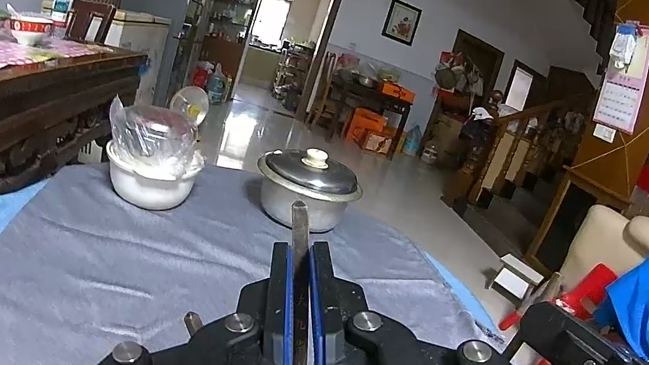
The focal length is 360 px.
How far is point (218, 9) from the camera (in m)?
4.455
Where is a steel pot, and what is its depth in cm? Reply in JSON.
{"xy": [325, 184], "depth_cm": 66.6}
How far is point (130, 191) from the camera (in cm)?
55.7
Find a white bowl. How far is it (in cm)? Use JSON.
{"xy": [148, 192], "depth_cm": 55.7}
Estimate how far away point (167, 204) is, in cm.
58.8
